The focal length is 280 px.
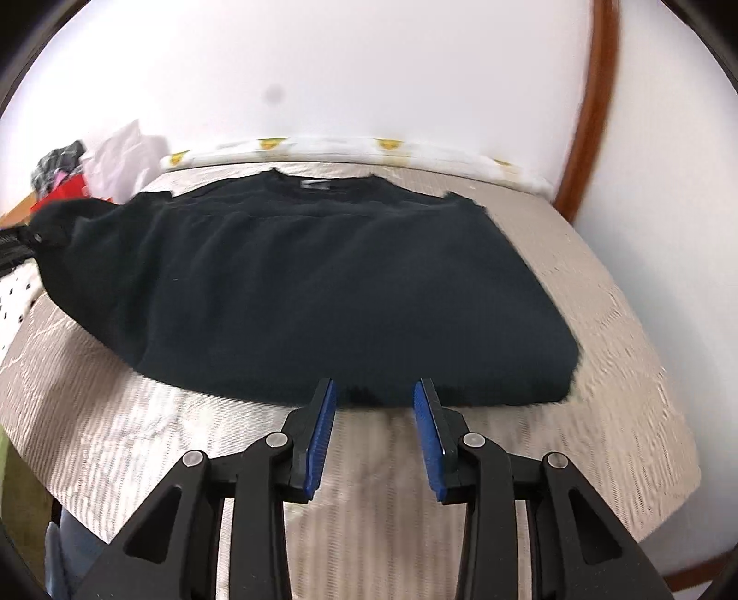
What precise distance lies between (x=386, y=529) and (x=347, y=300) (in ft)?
0.47

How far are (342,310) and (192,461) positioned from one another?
133 millimetres

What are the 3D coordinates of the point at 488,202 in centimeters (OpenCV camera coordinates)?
(19.6, -20.2, 45.4)

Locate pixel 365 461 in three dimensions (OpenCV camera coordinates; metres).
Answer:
(-0.008, 0.083, 0.147)

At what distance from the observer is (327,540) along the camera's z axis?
113 mm

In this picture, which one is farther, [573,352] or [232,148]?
[232,148]

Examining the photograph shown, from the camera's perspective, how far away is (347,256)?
224 millimetres

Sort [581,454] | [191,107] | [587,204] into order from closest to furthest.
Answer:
[581,454], [191,107], [587,204]

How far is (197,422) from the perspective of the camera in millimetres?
147

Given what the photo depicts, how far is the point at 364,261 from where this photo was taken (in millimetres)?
221

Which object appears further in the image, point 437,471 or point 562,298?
point 562,298

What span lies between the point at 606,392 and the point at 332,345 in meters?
0.25

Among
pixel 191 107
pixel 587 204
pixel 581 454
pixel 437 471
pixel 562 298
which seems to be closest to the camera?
pixel 437 471

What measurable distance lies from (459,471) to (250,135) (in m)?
0.69

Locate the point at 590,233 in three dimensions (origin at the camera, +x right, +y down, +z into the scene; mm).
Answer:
(527, -204, 538)

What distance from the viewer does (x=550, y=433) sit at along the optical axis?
165mm

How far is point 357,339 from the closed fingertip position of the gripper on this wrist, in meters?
0.05

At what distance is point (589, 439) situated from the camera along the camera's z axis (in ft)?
0.53

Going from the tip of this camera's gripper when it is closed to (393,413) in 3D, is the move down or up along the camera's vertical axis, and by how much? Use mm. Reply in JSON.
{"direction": "down", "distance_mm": 24}

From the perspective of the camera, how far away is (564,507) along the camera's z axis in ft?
0.15

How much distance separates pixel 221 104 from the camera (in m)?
0.42

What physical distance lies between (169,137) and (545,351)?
81.2 cm

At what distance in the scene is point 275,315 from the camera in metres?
0.18

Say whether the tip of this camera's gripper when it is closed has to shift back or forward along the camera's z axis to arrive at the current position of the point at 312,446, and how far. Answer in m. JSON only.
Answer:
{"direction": "back", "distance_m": 0.054}

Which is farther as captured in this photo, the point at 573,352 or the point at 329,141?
the point at 329,141

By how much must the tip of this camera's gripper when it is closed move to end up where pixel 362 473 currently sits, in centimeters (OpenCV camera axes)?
(-1.0, 5.2, 1.3)

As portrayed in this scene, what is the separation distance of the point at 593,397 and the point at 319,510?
23.3 centimetres
